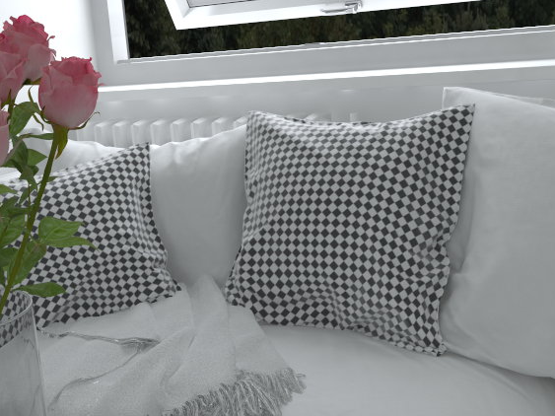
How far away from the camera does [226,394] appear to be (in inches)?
56.5

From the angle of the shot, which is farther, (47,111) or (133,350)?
(133,350)

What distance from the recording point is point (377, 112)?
2.22 meters

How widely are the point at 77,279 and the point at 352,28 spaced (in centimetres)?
527

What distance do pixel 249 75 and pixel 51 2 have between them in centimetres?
62

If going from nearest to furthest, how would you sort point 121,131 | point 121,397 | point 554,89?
point 121,397 < point 554,89 < point 121,131

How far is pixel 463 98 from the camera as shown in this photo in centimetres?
183

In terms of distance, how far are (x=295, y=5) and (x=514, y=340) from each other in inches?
60.5

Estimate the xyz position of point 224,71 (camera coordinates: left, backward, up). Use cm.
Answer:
(15, -253, 40)

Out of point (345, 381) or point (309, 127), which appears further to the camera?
point (309, 127)

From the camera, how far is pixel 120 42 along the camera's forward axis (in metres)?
2.71

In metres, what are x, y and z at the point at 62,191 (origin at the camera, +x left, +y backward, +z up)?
(0.46, -1.84, 0.03)

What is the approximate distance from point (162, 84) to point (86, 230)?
0.84m

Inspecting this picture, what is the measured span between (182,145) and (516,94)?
78 cm

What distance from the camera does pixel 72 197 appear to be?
1.84 metres

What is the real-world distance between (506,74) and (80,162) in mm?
976

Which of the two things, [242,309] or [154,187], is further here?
[154,187]

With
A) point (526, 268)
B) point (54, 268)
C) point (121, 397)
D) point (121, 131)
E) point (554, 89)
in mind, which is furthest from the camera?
point (121, 131)

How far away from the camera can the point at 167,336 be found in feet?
5.47

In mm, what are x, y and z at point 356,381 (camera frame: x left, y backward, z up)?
(-132, -1505, -294)

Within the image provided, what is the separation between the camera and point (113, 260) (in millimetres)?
1833

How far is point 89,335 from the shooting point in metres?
1.73

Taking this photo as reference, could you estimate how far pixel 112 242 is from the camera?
6.03ft
